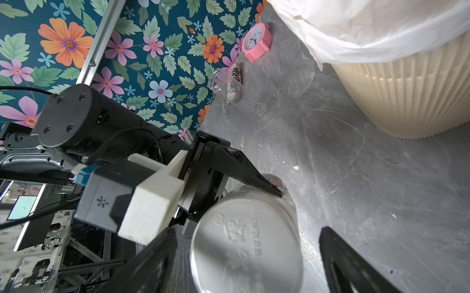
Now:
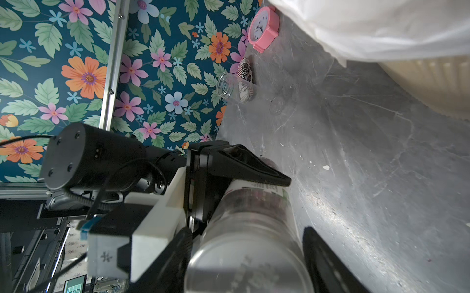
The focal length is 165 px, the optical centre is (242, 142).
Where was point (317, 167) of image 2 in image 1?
[289, 167]
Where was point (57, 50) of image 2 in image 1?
[39, 6]
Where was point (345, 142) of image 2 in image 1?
[314, 147]
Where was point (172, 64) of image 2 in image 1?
[163, 53]
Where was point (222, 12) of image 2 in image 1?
[220, 18]
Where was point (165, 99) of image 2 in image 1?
[149, 85]
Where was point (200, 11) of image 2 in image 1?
[200, 11]
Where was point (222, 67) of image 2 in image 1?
[213, 67]
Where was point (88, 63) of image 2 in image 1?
[73, 29]
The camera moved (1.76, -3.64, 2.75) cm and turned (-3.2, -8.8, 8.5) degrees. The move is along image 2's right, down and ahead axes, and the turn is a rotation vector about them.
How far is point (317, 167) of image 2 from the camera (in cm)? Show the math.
Same point in image 1: (289, 167)
Lens distortion: small
With the camera's turn undone = (289, 167) rotated by (3.2, 8.8, -8.5) degrees = (320, 149)
Disparity in y = 149 − 167 = -18 px
Pixels from centre = 149 − 142 = 7 px
Depth = (focal length × move down − pixels from centre × move ahead) / disparity = (165 × (-3.64) − 7 × 2.75) / (-18) = (-600.6 − 19.25) / (-18) = -619.85 / (-18) = 34.4 cm
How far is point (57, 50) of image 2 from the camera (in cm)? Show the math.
Same point in image 1: (39, 6)
Lens distortion: small, but non-square pixels can throw off triangulation
Depth by eye ≈ 45.7 cm
